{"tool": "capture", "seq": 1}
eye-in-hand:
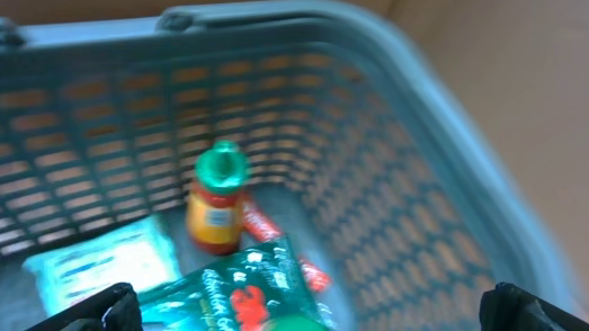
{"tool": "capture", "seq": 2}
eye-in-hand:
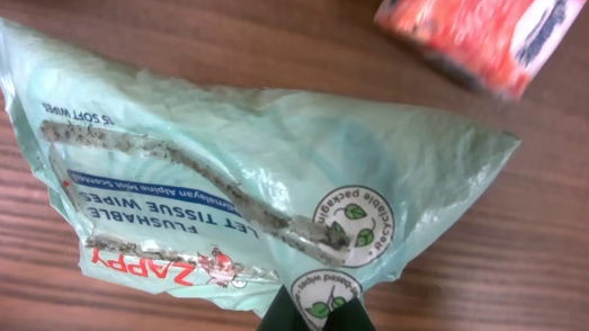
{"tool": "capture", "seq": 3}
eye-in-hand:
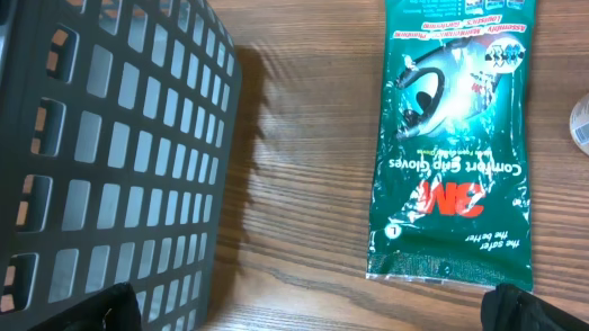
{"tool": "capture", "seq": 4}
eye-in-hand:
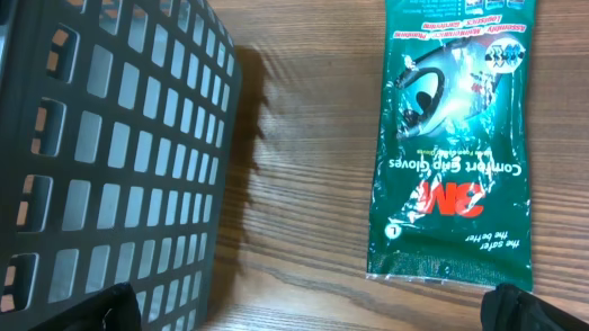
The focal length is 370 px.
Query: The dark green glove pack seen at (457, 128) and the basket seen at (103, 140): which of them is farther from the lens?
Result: Looking at the dark green glove pack seen at (457, 128) and the basket seen at (103, 140), the one further back is the dark green glove pack.
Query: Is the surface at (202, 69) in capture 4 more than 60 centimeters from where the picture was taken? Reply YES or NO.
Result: NO
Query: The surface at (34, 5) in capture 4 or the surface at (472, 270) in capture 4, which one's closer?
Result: Measured from the camera, the closer of the surface at (472, 270) in capture 4 and the surface at (34, 5) in capture 4 is the surface at (34, 5) in capture 4.
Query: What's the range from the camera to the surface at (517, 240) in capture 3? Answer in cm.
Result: The surface at (517, 240) in capture 3 appears at a camera distance of 30.0 centimeters.
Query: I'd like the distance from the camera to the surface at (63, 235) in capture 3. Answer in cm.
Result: The distance between the lens and the surface at (63, 235) in capture 3 is 18.8 centimeters.
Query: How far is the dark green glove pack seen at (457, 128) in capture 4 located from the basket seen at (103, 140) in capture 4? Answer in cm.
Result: The distance of the dark green glove pack seen at (457, 128) in capture 4 from the basket seen at (103, 140) in capture 4 is about 28.4 centimeters.
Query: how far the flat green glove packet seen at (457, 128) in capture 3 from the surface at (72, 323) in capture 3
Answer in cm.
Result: Measured in 3D, the distance from the flat green glove packet seen at (457, 128) in capture 3 to the surface at (72, 323) in capture 3 is 32.6 centimeters.
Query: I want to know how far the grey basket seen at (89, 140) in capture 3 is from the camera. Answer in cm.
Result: In camera coordinates, the grey basket seen at (89, 140) in capture 3 has a depth of 19.9 centimeters.
